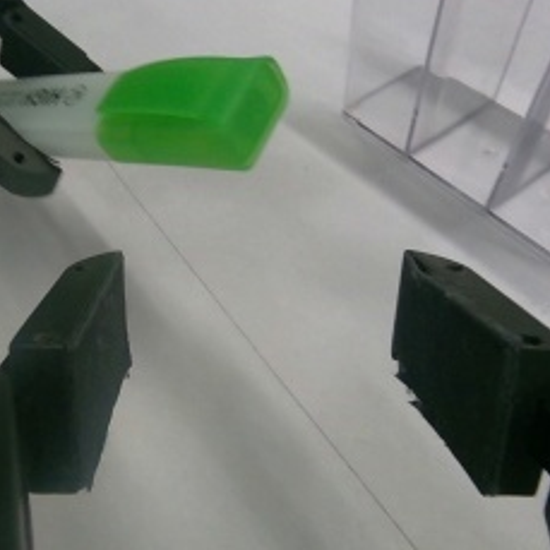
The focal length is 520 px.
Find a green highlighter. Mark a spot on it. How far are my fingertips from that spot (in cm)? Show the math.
Where the fingertips would meet: pixel (256, 291), depth ≈ 11.2 cm
Green highlighter: pixel (186, 111), depth ≈ 10.8 cm
Ahead = object depth − fingertip depth = 10.8 − 11.2 = -0.4 cm
Right of the fingertips ≈ -1.5 cm
Down from the fingertips ≈ -3.7 cm
Straight-line distance = √(ahead² + right² + down²) = √((-0.4)² + (-1.5)² + (-3.7)²) = 4.0 cm
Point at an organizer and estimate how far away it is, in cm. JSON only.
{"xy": [536, 80], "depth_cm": 15.5}
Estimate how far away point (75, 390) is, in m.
0.07
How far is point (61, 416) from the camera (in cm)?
7.0
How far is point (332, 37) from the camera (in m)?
0.29
